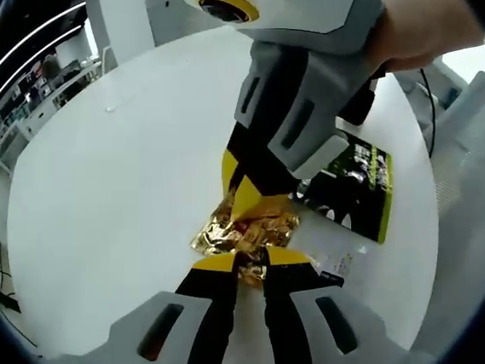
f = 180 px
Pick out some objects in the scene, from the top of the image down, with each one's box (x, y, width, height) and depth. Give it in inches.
- gray chair: [101, 45, 17, 31]; 39.7 in
- black green snack bag: [292, 135, 100, 109]; 5.6 in

